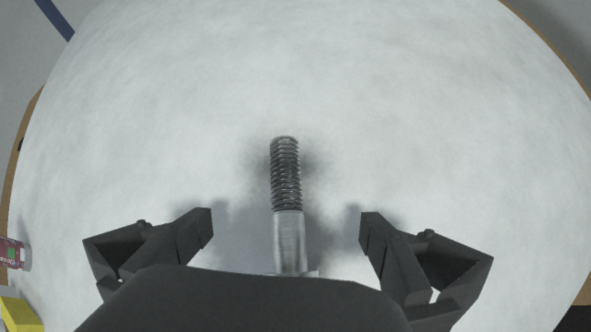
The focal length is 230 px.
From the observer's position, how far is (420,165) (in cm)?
15.2

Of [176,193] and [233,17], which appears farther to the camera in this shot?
[233,17]

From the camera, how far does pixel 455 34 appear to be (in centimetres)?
21.0

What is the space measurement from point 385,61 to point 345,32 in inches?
2.34

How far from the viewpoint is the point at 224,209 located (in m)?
0.157

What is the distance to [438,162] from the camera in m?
0.151

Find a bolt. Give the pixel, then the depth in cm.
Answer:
(287, 210), 12.6 cm

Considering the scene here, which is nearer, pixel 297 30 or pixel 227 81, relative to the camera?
pixel 227 81

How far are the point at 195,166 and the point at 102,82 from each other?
0.275m

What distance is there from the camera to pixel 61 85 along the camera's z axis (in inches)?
12.33

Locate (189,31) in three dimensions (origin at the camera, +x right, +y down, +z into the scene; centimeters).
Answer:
(-14.9, -19.0, 26.4)

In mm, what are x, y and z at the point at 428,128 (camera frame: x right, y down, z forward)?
(108, -30, 163)

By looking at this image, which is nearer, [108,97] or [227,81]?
[227,81]

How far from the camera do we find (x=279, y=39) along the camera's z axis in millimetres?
225

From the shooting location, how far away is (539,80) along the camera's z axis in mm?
172

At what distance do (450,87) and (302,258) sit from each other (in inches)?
7.89

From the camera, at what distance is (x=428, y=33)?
0.211 m
